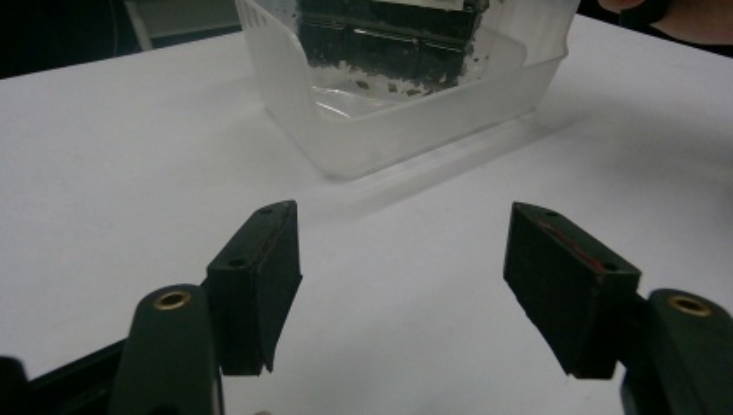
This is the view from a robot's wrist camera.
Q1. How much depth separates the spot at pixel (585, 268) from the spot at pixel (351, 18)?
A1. The gap is 23.1 centimeters.

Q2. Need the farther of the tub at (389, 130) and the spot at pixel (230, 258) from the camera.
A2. the tub at (389, 130)

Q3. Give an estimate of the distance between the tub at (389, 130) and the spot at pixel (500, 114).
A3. Estimated: 11.5 centimeters.

